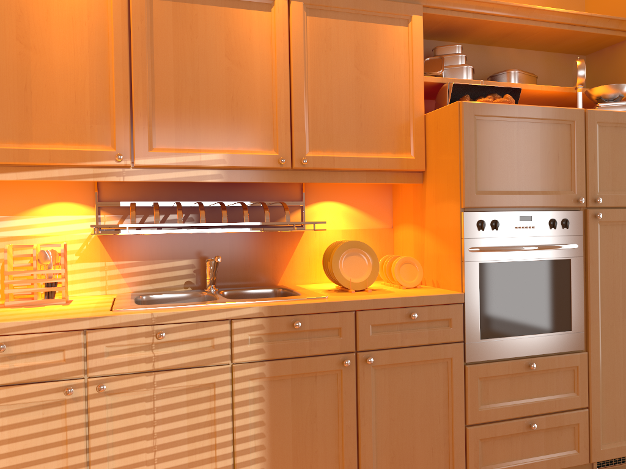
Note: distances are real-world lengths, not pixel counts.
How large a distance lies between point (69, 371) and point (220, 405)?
48cm

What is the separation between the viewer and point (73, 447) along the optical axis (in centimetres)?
166

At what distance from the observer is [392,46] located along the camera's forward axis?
2288 millimetres

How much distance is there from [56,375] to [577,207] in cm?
206

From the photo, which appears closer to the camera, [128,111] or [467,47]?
[128,111]

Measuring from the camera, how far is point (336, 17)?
2210 mm

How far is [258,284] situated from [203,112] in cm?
81

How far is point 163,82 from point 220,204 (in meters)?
0.50

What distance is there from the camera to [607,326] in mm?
2314

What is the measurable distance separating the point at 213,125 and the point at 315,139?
1.33ft

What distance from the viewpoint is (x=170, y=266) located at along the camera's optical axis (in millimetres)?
2321

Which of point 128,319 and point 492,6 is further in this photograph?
point 492,6

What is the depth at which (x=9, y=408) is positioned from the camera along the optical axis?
1611 mm

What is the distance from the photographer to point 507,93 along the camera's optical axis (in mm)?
2437

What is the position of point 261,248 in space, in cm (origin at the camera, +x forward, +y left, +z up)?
(244, 23, -6)

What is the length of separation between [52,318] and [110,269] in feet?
2.00

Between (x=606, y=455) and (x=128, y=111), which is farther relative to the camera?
(x=606, y=455)

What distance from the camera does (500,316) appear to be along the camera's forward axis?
2.14 m

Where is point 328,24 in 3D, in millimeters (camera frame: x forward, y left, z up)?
(2198, -63, 854)

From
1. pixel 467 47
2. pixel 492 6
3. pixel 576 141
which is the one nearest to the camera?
pixel 576 141

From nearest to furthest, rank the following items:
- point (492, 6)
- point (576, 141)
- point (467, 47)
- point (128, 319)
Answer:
point (128, 319), point (576, 141), point (492, 6), point (467, 47)

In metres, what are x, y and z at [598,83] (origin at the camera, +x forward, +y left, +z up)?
(2.93, -1.54, 0.82)

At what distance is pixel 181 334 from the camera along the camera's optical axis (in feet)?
5.75
